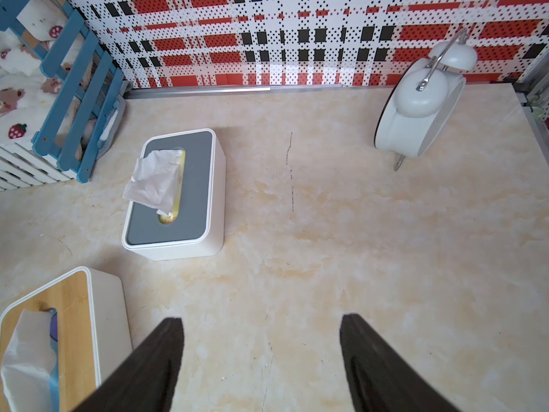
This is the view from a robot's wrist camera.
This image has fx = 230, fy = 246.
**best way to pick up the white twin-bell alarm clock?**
Grip its body gently, avoiding the bells

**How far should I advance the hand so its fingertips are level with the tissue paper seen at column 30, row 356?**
3.3 inches.

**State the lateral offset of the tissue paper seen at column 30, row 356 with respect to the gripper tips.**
Left: 9.5 inches.

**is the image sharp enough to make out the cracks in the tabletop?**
Yes, the cracks are clearly visible

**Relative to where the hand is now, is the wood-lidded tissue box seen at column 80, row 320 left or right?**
Left.

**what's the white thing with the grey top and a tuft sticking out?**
A tissue box

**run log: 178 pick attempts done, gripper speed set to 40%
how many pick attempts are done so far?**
178 pick attempts are done so far.

